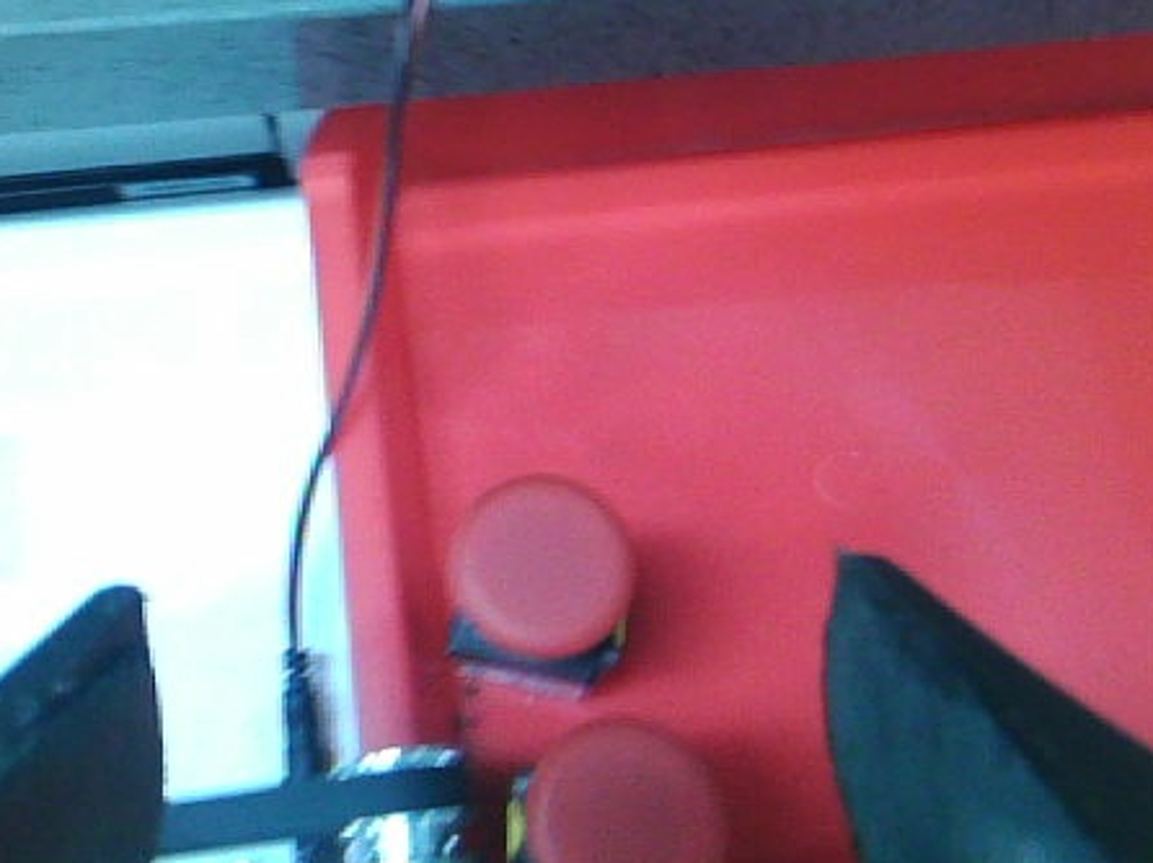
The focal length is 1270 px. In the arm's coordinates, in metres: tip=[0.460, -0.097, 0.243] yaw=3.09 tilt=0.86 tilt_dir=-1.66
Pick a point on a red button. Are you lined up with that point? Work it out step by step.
Red button: at (541, 556)
Where the gripper would land if lowered straight down: (478, 854)
Error right in the image ≈ 0.013 m
Error up in the image ≈ 0.054 m
Image right, in the arm's axes = (cos(yaw), sin(yaw)) = (cos(3.09), sin(3.09)) = (-0.999, 0.052)
Image up, in the arm's axes = (-sin(yaw), cos(yaw)) = (-0.052, -0.999)
Move = error right * image right + error up * image up = 0.013 * (-0.999, 0.052) + 0.054 * (-0.052, -0.999) = (-0.016, -0.053) m
Goal = tip + move = (0.460, -0.097) + (-0.016, -0.053) = (0.444, -0.150) m
Distance to move = sqrt((-0.016)^2 + (-0.053)^2) = 0.055 m
Lined up (within 0.02 m)? 0.055 >= 0.02, so no
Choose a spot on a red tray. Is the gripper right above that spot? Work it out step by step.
Red tray: at (965, 313)
Where the gripper would land if lowered straight down: (478, 854)
Error right in the image ≈ 0.144 m
Error up in the image ≈ 0.150 m
Image right, in the arm's axes = (cos(yaw), sin(yaw)) = (cos(3.09), sin(3.09)) = (-0.999, 0.052)
Image up, in the arm's axes = (-sin(yaw), cos(yaw)) = (-0.052, -0.999)
Move = error right * image right + error up * image up = 0.144 * (-0.999, 0.052) + 0.150 * (-0.052, -0.999) = (-0.152, -0.142) m
Goal = tip + move = (0.460, -0.097) + (-0.152, -0.142) = (0.308, -0.239) m
Distance to move = sqrt((-0.152)^2 + (-0.142)^2) = 0.208 m
Lined up (within 0.02 m)? 0.208 >= 0.02, so no
